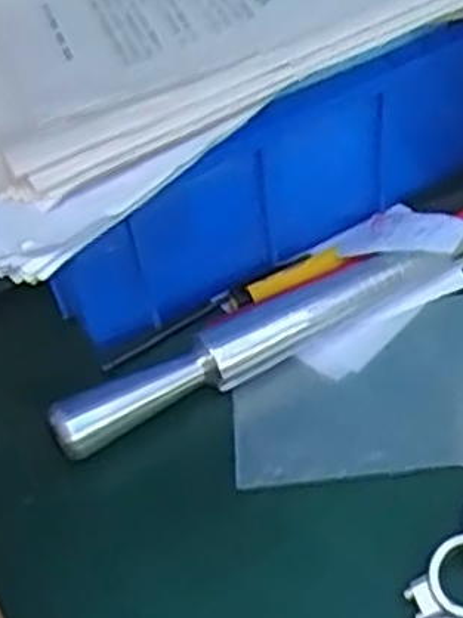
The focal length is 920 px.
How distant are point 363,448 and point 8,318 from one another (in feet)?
0.526

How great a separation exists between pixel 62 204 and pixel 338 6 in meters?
0.111

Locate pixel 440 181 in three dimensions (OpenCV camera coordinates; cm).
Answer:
(9.3, -5.7, 40.5)

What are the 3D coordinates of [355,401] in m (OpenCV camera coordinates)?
(0.047, 0.035, 0.343)

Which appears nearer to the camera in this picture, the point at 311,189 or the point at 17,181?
the point at 17,181

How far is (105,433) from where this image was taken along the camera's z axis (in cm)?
33.6

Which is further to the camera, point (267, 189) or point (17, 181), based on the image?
point (267, 189)

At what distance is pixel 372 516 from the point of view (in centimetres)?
31.1

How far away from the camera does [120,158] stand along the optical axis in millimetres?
294

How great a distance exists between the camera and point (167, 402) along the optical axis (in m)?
0.343

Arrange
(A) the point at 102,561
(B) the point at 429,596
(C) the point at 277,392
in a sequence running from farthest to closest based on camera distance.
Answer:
(C) the point at 277,392 → (A) the point at 102,561 → (B) the point at 429,596

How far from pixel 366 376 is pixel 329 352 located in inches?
0.69

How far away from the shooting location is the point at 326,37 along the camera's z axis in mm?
297

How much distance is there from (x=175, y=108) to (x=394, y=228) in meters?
0.125

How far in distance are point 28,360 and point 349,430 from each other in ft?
0.438

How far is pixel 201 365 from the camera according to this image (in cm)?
34.2

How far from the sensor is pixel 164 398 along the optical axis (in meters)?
0.341

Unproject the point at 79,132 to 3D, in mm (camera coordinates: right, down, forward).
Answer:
(-48, -56, 295)

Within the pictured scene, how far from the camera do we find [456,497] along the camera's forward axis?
12.13 inches

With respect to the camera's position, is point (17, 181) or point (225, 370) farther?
point (225, 370)

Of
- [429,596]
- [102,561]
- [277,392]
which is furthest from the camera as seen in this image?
[277,392]

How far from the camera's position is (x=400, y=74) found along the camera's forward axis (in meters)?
0.339

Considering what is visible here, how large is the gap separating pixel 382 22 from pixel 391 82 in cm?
3.9
